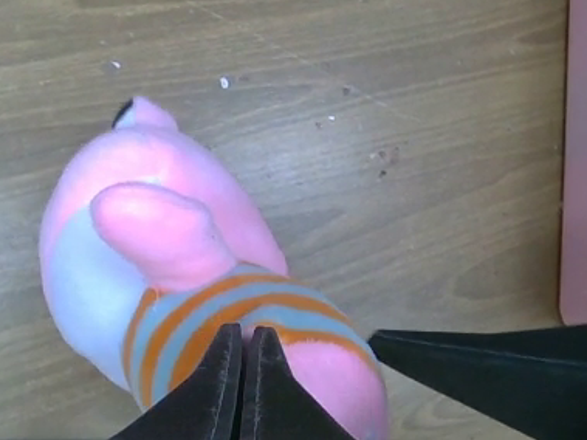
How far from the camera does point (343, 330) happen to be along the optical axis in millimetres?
169

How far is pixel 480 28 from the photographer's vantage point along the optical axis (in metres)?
0.393

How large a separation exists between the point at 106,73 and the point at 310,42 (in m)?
0.116

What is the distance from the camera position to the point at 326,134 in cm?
35.6

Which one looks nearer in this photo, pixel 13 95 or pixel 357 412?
pixel 357 412

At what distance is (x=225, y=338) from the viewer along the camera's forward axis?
13.3 centimetres

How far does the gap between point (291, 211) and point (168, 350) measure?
189mm

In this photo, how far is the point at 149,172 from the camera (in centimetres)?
20.1

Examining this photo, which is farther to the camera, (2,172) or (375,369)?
(2,172)

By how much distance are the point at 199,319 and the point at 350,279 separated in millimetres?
200

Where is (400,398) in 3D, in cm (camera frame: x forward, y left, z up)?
(36.4, -6.5, -10.9)

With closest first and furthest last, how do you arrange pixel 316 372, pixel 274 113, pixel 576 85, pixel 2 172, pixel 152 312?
pixel 316 372
pixel 152 312
pixel 2 172
pixel 274 113
pixel 576 85

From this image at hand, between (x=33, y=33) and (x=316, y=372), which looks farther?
(x=33, y=33)

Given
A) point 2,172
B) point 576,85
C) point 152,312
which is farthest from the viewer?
point 576,85

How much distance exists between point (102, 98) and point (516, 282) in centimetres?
27.5

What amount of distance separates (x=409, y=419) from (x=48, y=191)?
245 mm

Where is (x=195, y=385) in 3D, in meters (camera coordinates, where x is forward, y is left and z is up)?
(0.103, 0.017, -0.028)

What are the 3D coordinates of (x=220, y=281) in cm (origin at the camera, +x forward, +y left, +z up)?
(18.1, 2.2, -1.9)

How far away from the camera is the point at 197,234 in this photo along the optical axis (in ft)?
0.577

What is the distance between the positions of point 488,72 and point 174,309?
0.965ft

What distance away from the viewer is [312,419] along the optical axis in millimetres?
87

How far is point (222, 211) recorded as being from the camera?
211 mm

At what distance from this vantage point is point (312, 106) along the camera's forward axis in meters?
0.354
